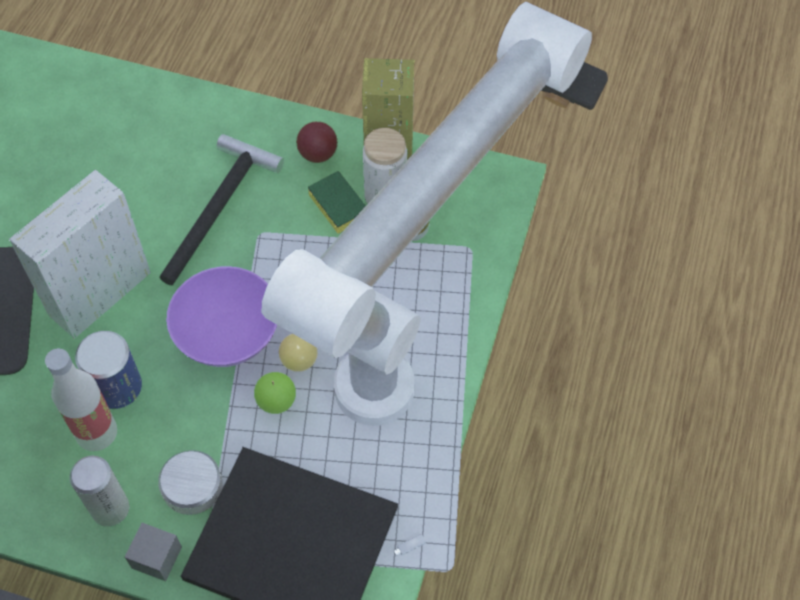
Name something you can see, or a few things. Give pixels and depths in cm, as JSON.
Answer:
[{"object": "ball", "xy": [297, 353], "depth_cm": 173.7}, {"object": "box", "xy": [288, 535], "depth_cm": 163.6}]

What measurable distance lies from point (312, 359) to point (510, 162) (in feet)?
1.603

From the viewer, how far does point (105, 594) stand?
2.491 metres

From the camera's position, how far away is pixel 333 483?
1.672m

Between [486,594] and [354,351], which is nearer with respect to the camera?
[354,351]

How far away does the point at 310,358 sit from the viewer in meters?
1.747

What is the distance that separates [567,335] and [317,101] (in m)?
0.906

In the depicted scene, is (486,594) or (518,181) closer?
(518,181)

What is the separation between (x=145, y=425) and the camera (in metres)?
1.742

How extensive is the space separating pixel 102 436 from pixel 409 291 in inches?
19.71

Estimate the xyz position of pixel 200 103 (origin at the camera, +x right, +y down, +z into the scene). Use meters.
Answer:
(-0.334, -0.329, 2.030)

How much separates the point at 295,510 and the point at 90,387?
321mm

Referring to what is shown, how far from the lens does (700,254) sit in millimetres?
2901

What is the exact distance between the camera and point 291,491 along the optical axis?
5.467 feet

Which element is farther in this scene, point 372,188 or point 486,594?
point 486,594

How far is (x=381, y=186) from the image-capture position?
1856 mm

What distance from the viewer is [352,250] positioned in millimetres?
1368

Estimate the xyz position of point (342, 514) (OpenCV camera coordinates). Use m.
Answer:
(-0.078, 0.292, 1.650)
